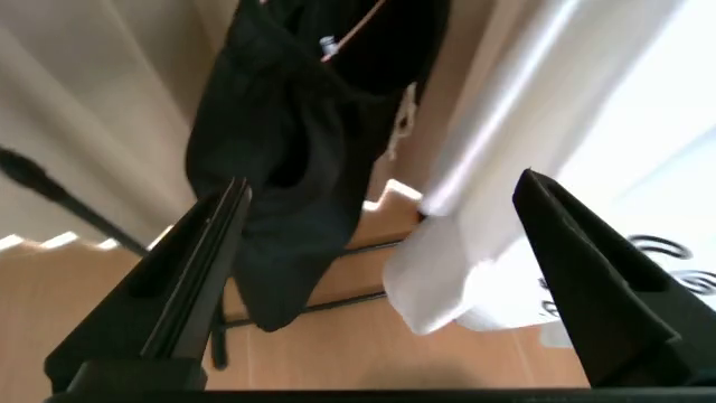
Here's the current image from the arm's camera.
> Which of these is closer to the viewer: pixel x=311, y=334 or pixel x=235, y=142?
Pretty sure it's pixel x=235, y=142.
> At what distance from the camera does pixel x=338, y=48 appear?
Approximately 342 millimetres.
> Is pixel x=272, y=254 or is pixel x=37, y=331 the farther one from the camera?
The more distant is pixel x=37, y=331.
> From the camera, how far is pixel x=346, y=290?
I'd say 1217 millimetres.
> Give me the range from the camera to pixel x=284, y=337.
1137 millimetres from the camera.
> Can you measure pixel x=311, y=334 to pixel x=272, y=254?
roughly 794 millimetres
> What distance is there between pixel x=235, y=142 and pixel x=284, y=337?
The distance is about 997 millimetres.
